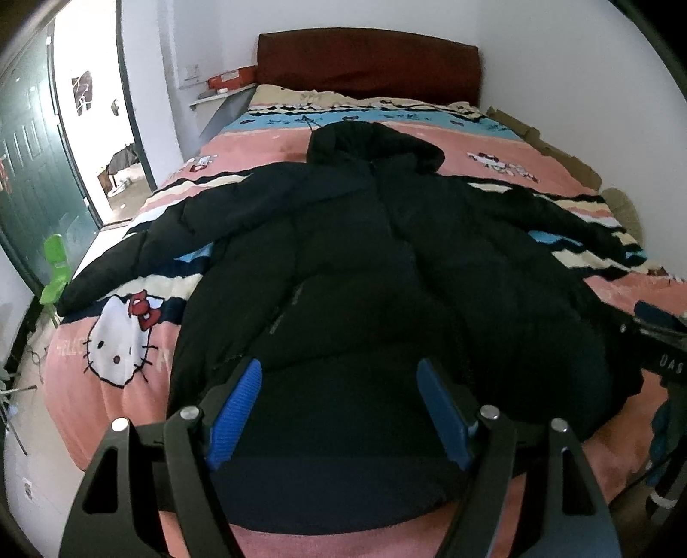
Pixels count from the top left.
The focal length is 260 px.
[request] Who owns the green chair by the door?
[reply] The photo can't show who owns the green chair, so I can't tell.
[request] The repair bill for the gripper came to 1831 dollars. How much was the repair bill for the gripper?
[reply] 1831 dollars
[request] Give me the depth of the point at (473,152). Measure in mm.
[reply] It's about 798mm away.
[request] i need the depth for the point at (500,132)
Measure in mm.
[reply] 999mm or so.
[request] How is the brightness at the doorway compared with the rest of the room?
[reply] The doorway is very bright and looks washed out compared with the rest of the room.
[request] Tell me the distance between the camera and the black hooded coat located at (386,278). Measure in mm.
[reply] That's 253mm.
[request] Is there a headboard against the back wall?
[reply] Yes, there is.
